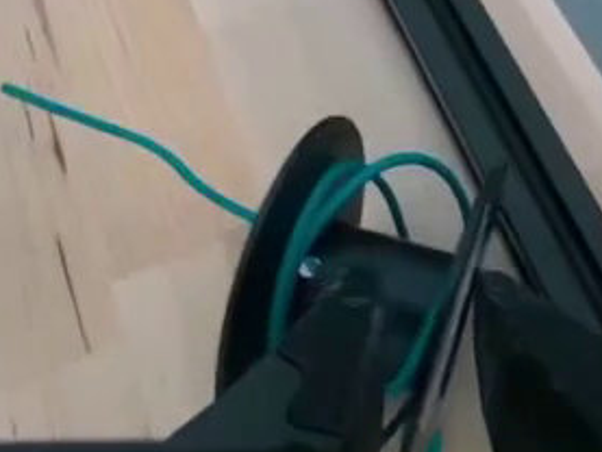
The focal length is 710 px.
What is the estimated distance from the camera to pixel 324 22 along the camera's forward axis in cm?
20.1

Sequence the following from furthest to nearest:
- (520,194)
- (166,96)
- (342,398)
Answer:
(166,96) > (520,194) > (342,398)

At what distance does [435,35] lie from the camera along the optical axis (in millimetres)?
173

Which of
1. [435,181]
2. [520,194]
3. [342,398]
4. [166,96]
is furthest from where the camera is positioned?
[166,96]

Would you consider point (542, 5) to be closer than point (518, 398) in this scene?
No

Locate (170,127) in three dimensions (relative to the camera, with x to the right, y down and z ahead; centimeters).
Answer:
(-3.6, -2.8, 20.2)

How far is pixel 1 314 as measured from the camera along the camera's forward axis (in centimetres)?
19.5

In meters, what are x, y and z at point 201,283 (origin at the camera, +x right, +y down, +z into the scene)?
(-0.025, 0.014, 0.184)

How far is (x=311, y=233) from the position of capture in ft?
0.411

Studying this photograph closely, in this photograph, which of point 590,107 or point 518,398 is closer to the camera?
point 518,398

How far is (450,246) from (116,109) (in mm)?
105

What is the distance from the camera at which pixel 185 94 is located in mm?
204

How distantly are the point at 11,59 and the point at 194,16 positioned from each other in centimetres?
5.9

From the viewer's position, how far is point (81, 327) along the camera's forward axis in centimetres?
18.9

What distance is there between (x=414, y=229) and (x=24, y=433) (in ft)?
0.355

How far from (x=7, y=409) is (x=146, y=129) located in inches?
3.18

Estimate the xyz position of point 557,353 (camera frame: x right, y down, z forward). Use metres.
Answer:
(0.028, 0.014, 0.074)

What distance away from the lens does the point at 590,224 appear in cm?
14.7

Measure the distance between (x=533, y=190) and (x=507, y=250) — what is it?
1.6cm

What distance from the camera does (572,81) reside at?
0.564ft

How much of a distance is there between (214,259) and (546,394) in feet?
0.402

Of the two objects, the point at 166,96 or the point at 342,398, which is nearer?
the point at 342,398

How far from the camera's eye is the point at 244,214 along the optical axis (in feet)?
0.613
